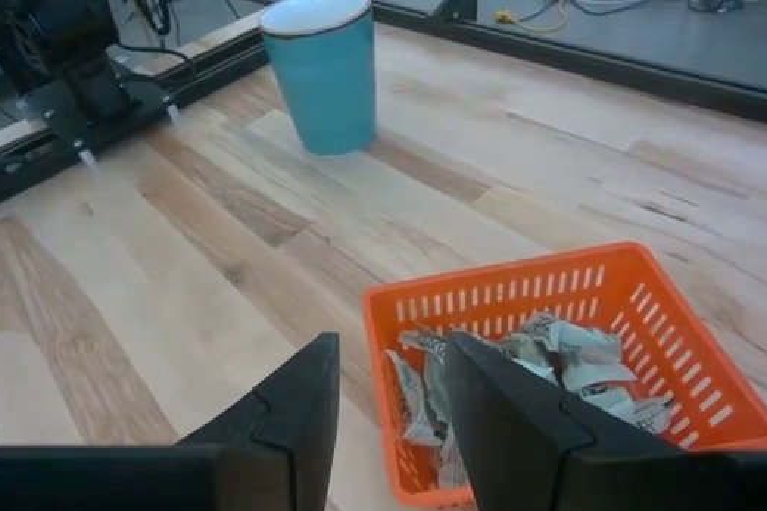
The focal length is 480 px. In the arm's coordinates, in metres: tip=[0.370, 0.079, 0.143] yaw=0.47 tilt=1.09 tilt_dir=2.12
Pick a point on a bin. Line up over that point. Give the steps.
Bin: at (641, 318)
Where the gripper would land: (414, 495)
Offset right in the image ~ 0.128 m
Offset up in the image ~ 0.093 m
Image right, in the arm's axes = (cos(yaw), sin(yaw)) = (cos(0.47), sin(0.47)) = (0.892, 0.453)
Image up, in the arm's axes = (-sin(yaw), cos(yaw)) = (-0.453, 0.892)
Move = offset right * image right + offset up * image up = 0.128 * (0.892, 0.453) + 0.093 * (-0.453, 0.892) = (0.072, 0.141) m
Goal = tip + move = (0.370, 0.079) + (0.072, 0.141) = (0.442, 0.220) m
Length of the move = sqrt(0.072**2 + 0.141**2) = 0.158 m
Lined up before the move (within 0.02 m)? 0.158 >= 0.02, so no
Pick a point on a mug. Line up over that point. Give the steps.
Mug: at (321, 74)
Where the gripper would land: (414, 495)
Offset right in the image ~ -0.046 m
Offset up in the image ~ 0.324 m
Image right, in the arm's axes = (cos(yaw), sin(yaw)) = (cos(0.47), sin(0.47)) = (0.892, 0.453)
Image up, in the arm's axes = (-sin(yaw), cos(yaw)) = (-0.453, 0.892)
Move = offset right * image right + offset up * image up = -0.046 * (0.892, 0.453) + 0.324 * (-0.453, 0.892) = (-0.188, 0.268) m
Goal = tip + move = (0.370, 0.079) + (-0.188, 0.268) = (0.182, 0.347) m
Length of the move = sqrt((-0.188)**2 + 0.268**2) = 0.327 m
Lined up before the move (within 0.02 m)? 0.327 >= 0.02, so no
